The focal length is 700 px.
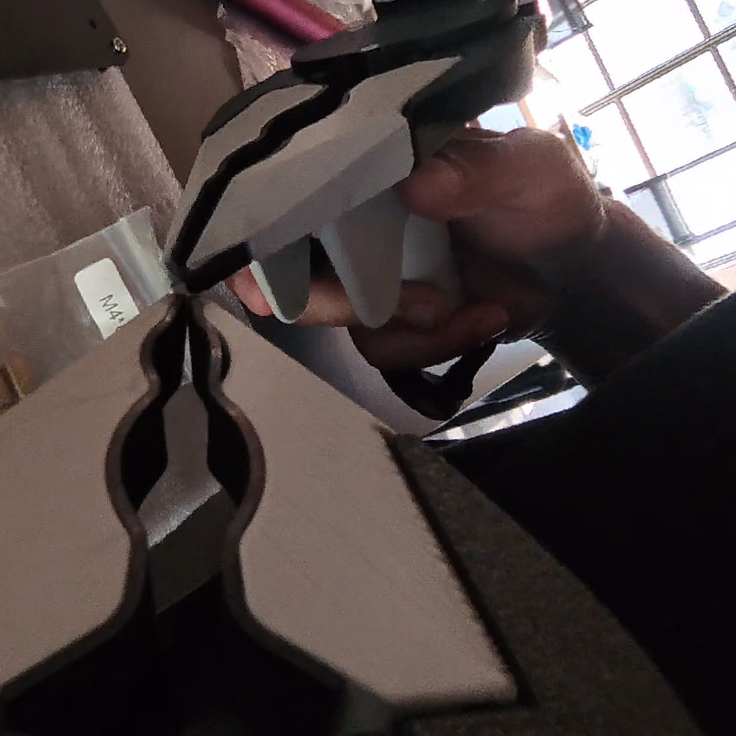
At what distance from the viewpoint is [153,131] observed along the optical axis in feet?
0.771

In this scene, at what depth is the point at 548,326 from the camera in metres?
0.322

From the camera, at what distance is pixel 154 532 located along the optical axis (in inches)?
6.91

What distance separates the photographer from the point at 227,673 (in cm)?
17.8

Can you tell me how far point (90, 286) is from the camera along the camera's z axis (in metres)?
0.158

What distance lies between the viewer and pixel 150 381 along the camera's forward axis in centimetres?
10.0

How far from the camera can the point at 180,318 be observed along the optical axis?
0.124m

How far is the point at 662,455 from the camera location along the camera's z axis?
232mm

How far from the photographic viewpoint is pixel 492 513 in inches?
3.54
